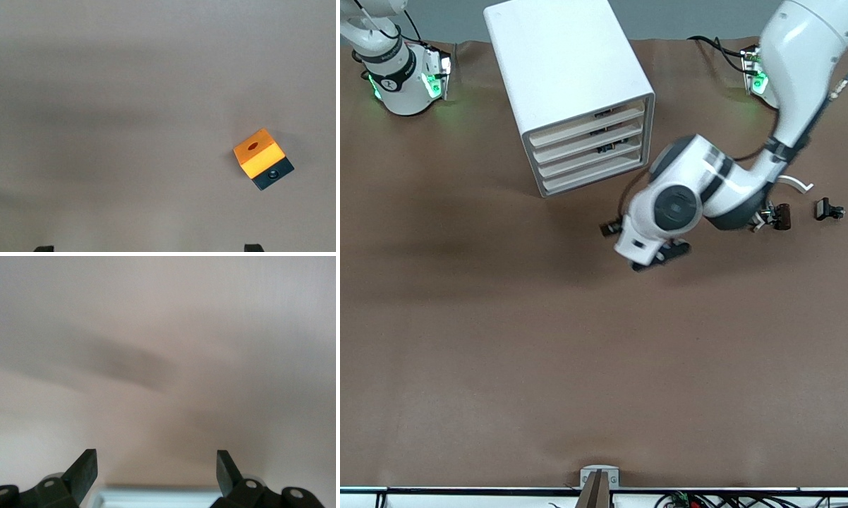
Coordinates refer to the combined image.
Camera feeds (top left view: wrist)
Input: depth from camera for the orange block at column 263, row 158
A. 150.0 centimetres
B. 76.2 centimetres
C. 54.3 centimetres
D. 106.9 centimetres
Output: C
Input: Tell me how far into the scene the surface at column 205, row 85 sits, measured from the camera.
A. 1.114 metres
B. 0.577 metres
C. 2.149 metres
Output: B
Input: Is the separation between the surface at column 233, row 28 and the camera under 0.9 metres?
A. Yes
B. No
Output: A
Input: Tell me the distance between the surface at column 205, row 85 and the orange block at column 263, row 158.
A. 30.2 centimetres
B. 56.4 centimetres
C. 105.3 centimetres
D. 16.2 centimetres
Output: D
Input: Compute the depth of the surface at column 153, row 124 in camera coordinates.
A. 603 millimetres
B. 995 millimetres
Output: A
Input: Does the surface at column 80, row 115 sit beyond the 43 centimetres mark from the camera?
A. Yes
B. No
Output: A
